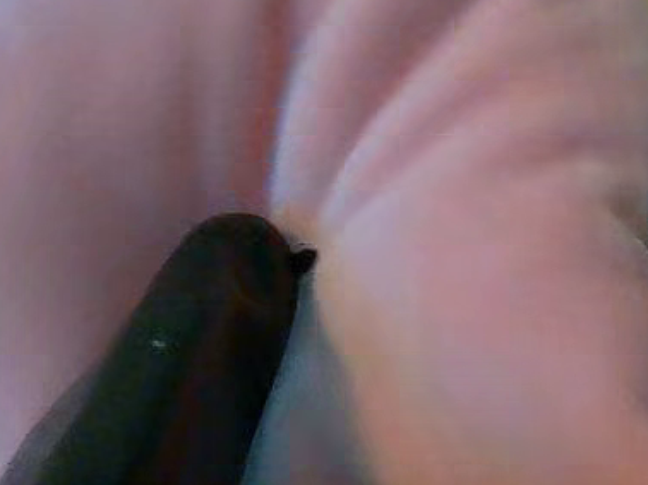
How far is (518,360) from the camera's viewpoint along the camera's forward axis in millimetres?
72

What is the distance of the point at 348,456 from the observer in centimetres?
7.9

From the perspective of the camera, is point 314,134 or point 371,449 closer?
point 371,449

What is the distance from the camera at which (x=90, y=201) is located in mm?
98

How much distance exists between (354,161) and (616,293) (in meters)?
0.04

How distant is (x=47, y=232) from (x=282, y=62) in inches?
1.57

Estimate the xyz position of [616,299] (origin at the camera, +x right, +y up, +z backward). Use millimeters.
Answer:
(32, -6, -74)

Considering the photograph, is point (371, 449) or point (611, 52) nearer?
point (371, 449)

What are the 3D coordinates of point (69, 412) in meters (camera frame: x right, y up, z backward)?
(-0.023, -0.015, -0.067)

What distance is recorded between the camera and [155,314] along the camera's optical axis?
75 millimetres

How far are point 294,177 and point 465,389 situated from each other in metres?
0.04

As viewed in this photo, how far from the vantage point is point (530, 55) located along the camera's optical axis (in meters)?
0.10

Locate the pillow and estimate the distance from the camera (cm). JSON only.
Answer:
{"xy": [501, 321], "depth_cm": 7.5}

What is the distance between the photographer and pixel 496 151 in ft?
0.29

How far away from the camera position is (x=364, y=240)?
3.64 inches

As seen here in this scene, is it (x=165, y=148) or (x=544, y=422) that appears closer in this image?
(x=544, y=422)

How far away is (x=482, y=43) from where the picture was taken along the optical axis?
97mm

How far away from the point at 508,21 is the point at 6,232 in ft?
0.24
